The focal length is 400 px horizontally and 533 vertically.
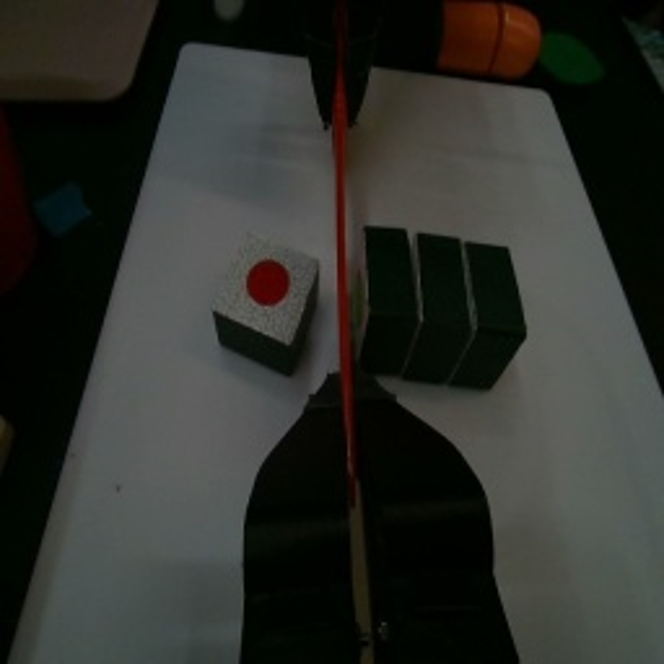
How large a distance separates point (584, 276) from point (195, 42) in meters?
0.285

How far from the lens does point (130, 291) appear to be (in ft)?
0.643

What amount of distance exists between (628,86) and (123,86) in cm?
39.1

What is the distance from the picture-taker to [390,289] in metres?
0.163

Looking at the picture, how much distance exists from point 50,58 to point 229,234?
0.172 metres

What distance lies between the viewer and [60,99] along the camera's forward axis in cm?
24.7

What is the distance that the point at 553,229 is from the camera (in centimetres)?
24.7

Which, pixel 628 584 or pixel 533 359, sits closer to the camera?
pixel 628 584

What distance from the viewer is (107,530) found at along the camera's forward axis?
153 mm

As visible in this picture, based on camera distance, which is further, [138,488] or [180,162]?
[180,162]

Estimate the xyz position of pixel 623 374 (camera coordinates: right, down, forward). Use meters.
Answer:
(0.153, 0.014, 0.208)

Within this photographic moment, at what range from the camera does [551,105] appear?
11.85 inches

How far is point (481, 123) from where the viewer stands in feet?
0.924

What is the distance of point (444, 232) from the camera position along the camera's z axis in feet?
0.776

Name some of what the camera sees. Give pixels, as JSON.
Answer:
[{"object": "red knife", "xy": [338, 237]}]

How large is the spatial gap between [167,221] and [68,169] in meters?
0.066

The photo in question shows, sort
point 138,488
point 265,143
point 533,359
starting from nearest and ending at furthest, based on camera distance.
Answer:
point 138,488
point 533,359
point 265,143

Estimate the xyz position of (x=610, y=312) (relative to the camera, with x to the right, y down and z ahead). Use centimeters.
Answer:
(15.8, -1.1, 22.4)
